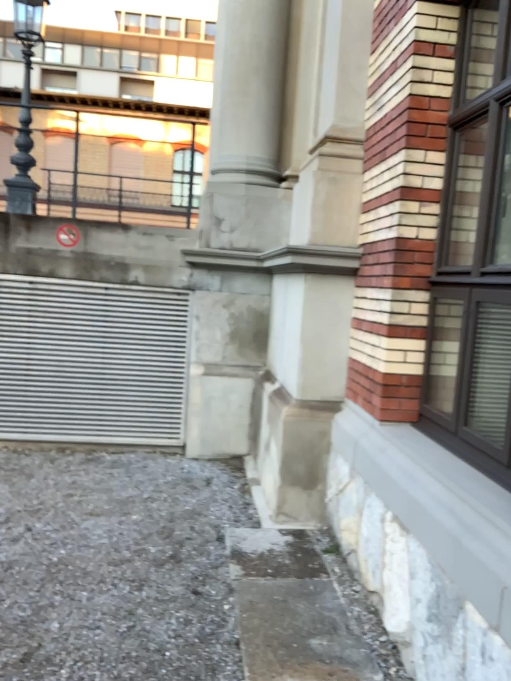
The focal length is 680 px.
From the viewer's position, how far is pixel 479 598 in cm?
229

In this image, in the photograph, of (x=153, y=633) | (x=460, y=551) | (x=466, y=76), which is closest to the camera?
(x=460, y=551)

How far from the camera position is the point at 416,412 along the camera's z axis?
3.90 meters

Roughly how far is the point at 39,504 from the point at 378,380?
8.36 ft

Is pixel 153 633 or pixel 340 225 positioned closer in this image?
pixel 153 633

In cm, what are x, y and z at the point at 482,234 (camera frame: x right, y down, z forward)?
(131, -61, 389)

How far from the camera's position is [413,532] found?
3.03m

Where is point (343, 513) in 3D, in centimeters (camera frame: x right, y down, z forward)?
(55, 108, 419)

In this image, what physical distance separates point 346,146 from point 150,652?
3366 mm

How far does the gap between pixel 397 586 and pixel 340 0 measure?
160 inches

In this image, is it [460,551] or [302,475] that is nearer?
[460,551]

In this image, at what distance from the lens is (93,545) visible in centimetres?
415

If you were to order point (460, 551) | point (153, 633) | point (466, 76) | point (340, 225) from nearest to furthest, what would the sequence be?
point (460, 551) < point (153, 633) < point (466, 76) < point (340, 225)

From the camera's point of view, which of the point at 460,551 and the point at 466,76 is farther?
the point at 466,76

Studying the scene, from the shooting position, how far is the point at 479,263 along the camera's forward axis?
3908 millimetres

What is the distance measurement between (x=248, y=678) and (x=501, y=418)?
1662mm

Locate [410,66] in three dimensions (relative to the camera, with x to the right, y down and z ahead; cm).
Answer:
(86, -151, 376)

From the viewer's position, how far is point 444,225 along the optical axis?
387cm

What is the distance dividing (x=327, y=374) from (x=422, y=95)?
1920mm

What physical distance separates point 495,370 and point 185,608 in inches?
80.9

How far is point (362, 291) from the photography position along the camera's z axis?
4.53 meters

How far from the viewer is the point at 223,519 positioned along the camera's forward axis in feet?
15.4

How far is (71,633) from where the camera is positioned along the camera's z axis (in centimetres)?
312
